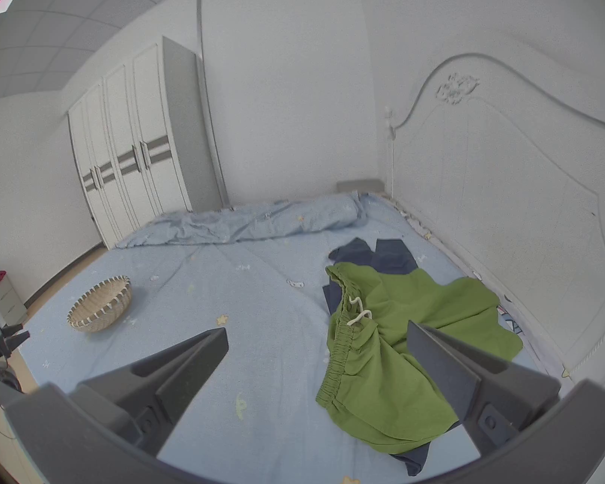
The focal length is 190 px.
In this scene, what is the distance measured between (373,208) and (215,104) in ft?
5.64

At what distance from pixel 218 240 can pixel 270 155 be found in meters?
1.13

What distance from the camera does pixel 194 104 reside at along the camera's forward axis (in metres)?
1.39

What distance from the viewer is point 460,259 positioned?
1.718ft

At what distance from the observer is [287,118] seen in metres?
1.53

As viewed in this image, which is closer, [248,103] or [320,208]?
[320,208]

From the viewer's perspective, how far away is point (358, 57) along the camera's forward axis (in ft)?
3.96

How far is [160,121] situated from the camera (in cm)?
113.1

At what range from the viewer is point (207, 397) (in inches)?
11.51

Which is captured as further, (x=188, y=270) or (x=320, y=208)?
(x=320, y=208)

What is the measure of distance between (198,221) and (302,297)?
0.84 metres

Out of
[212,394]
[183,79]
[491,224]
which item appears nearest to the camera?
[212,394]

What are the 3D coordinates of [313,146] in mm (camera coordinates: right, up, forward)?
(92, 861, 1631)

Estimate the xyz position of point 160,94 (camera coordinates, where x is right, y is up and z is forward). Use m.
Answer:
(-1.092, 1.095, 1.030)

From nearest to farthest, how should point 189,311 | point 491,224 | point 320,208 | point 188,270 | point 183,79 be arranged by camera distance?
point 491,224, point 189,311, point 188,270, point 320,208, point 183,79

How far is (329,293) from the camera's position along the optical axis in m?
0.52

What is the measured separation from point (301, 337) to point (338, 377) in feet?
0.46

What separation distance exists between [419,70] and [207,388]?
4.013ft

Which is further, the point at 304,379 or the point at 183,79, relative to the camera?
the point at 183,79

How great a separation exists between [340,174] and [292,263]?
132.5 cm

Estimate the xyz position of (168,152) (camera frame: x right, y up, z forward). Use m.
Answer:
(-1.046, 0.678, 1.247)

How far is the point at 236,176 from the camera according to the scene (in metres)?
1.82

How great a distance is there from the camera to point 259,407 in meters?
0.28
